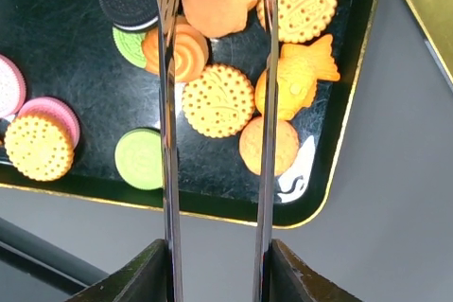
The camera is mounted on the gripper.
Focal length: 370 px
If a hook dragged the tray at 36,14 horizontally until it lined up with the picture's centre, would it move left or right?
right

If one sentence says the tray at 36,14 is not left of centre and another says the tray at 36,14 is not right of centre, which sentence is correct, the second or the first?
the second

